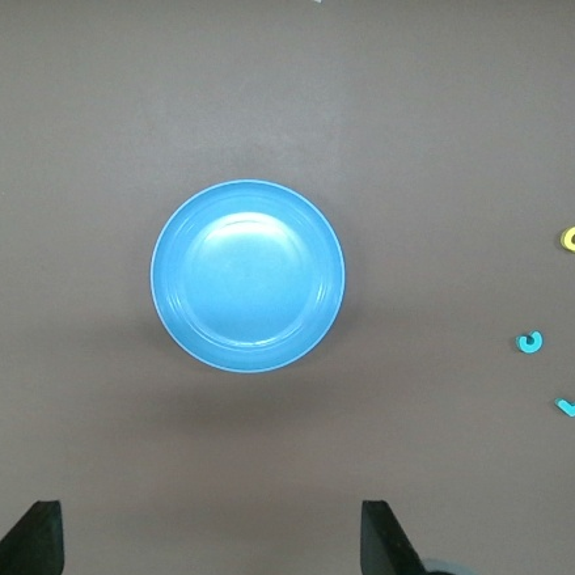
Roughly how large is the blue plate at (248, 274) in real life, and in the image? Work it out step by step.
Physical size ~ 20.0 cm
Opposite edges: (149, 276), (345, 276)
Size in pixels = 345 - 149 = 196 px
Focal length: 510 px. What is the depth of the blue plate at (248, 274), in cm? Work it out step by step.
Distance = focal length * physical size / size in pixels = 510 * 20.0 / 196 = 52.0 cm
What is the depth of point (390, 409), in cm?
57.1
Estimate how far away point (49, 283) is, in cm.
54.5
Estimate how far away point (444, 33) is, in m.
0.494
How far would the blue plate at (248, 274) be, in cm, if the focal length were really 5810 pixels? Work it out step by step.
Distance = focal length * physical size / size in pixels = 5810 * 20.0 / 196 = 592.9 cm
